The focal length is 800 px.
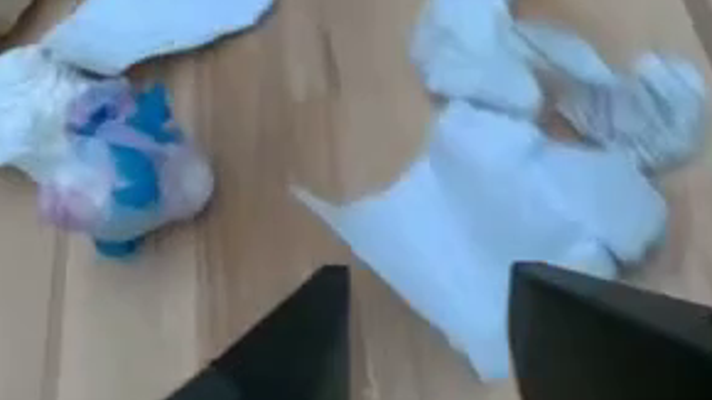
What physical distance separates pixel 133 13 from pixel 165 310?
0.129 m

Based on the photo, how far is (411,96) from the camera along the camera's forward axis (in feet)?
0.880

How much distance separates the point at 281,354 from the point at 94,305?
20.6 centimetres

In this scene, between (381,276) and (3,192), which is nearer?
(381,276)

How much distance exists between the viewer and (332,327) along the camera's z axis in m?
0.087

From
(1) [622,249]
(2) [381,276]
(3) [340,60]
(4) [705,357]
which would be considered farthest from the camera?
(3) [340,60]

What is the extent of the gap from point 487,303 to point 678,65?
8.9 centimetres

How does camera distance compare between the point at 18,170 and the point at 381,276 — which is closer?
the point at 381,276

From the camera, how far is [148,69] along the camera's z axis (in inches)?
12.17

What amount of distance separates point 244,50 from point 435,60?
0.081m

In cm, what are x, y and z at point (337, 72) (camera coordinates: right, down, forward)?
(-0.7, -4.6, 28.2)

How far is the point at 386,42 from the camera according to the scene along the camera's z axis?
282 mm

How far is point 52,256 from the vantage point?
0.926ft

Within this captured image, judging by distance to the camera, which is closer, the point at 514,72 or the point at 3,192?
the point at 514,72

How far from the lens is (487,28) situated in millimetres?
247

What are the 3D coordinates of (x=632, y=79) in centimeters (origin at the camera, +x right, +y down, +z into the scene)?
(8.2, -3.6, 23.4)

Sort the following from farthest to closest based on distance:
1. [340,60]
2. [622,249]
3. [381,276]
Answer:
[340,60] → [381,276] → [622,249]

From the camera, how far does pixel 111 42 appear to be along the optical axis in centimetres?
31.1

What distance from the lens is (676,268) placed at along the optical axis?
0.218 metres

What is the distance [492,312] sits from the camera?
224 mm

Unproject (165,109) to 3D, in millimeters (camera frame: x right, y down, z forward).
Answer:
(-62, -30, 257)

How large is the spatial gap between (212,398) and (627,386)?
3.6 cm
